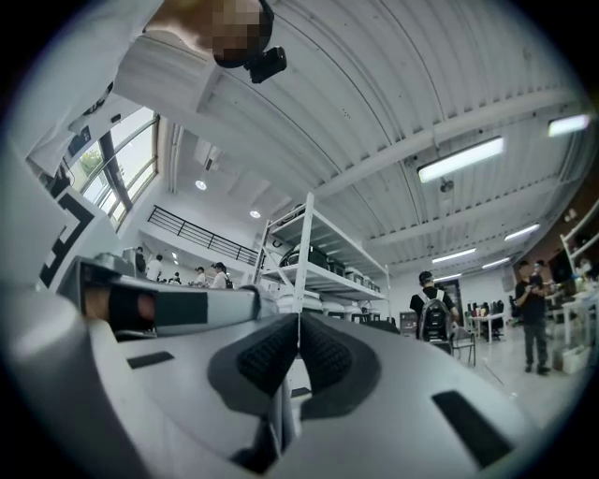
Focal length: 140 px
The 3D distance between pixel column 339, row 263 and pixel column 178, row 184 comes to seven hundred forty-two centimetres.
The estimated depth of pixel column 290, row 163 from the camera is one hundred eighty centimetres.
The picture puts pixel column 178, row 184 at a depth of four hundred ninety-six centimetres.
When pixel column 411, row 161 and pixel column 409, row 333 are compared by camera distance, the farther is pixel column 409, row 333.
